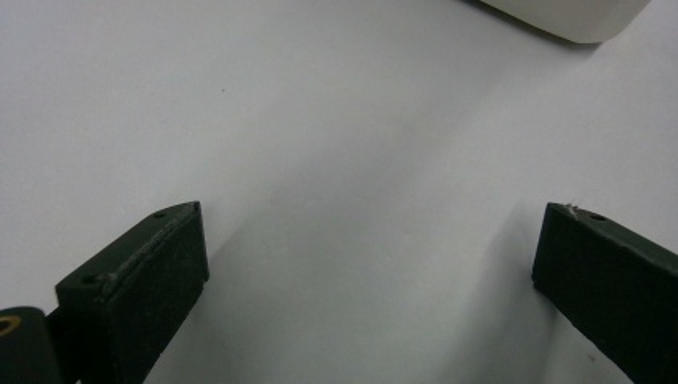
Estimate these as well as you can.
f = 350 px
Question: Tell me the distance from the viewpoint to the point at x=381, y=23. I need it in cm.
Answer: 14.4 cm

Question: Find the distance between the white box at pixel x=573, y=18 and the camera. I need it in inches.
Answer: 4.9 in

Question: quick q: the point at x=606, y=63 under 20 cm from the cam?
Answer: yes

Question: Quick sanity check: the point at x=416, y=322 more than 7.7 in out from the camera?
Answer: no

